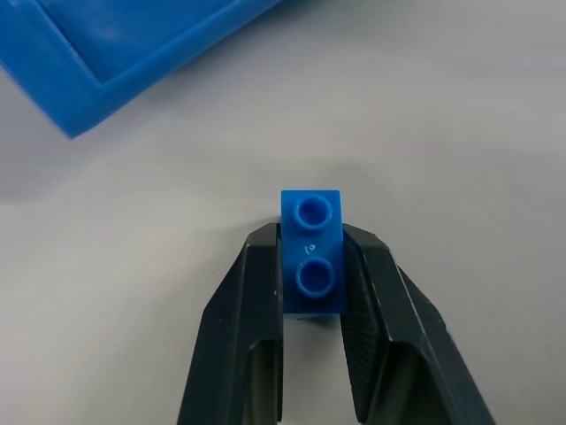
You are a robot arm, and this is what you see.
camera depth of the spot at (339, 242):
8.6 cm
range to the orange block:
not in frame
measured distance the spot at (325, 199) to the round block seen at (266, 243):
no round block visible
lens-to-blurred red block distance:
not in the image
